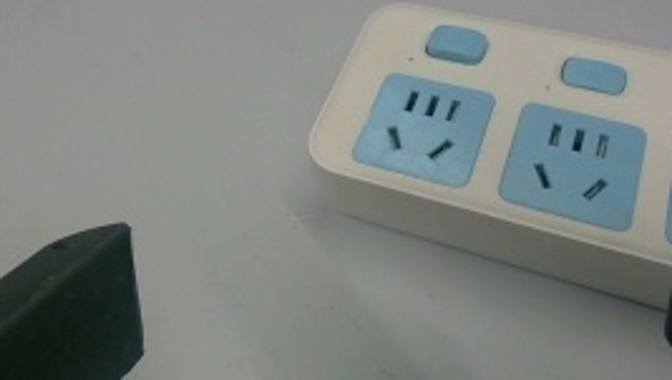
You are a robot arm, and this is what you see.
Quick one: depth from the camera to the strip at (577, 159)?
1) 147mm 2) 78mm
1
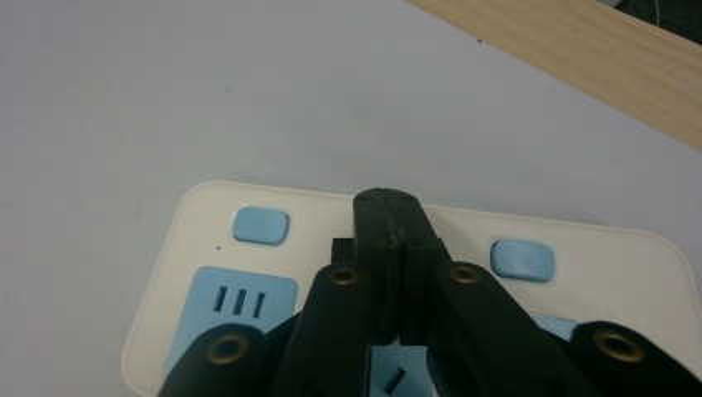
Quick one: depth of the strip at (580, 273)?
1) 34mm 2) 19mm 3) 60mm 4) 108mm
4
